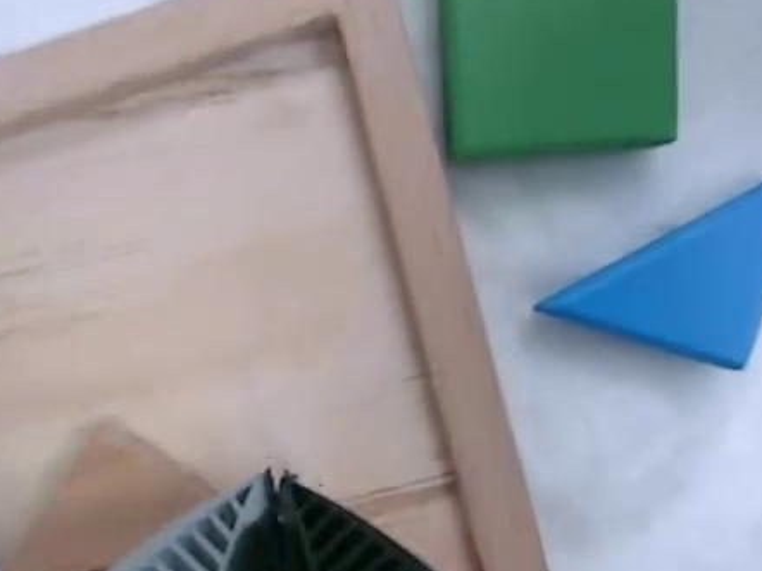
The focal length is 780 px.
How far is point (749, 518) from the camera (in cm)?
12.6
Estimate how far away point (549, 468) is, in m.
0.126
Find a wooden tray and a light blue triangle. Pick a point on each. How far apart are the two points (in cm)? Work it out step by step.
Wooden tray: pixel (168, 219), depth ≈ 11.9 cm
Light blue triangle: pixel (688, 294), depth ≈ 11.3 cm
Difference in the image plane ≈ 7.7 cm
Depth difference = 11.9 − 11.3 = 0.6 cm
Straight-line distance = √(difference in the image plane² + depth difference²) = √(7.7² + 0.6²) = 7.7 cm
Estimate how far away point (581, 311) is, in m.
0.115
